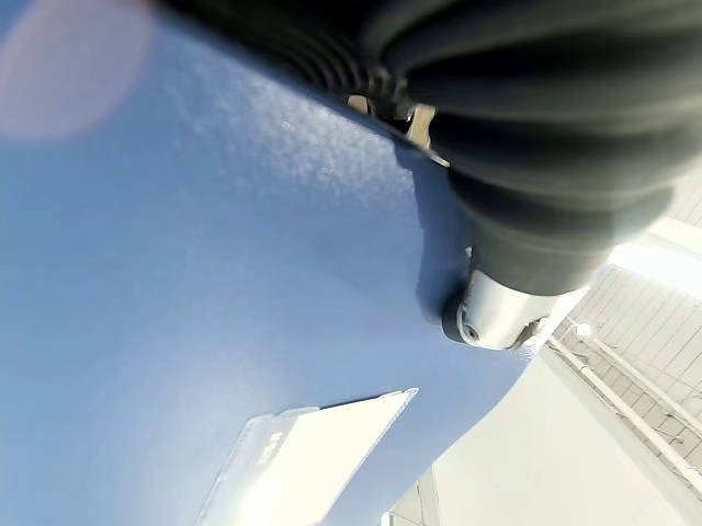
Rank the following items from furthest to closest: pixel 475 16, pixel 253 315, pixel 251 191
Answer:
pixel 253 315 > pixel 251 191 > pixel 475 16

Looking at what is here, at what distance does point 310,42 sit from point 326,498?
0.174 metres

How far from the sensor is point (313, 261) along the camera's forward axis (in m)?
0.096

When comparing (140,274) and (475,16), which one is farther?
(140,274)

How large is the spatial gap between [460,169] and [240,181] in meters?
0.049

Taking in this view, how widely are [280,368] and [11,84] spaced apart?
8.9 cm

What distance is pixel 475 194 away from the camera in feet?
0.253

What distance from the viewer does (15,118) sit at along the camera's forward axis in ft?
0.189

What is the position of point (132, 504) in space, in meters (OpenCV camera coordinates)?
(-0.079, 0.078, 0.121)

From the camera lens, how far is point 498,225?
2.92 inches

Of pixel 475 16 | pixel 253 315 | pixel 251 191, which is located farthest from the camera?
pixel 253 315

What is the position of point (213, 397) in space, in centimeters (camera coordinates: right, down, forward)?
(-4.6, 3.6, 10.9)

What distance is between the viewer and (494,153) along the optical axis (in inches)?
2.57

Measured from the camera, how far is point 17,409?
9.0 centimetres

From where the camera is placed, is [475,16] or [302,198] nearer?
[475,16]

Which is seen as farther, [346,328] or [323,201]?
[346,328]

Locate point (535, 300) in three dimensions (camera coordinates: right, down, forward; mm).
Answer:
(44, 5, 86)

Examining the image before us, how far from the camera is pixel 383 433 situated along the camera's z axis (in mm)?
148

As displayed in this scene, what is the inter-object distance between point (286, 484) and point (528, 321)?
0.116 m

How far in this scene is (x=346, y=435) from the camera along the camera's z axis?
13.9 cm

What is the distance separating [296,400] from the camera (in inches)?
4.78

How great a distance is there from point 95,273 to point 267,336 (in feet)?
0.149

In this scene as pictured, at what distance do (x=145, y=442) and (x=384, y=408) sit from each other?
0.082m
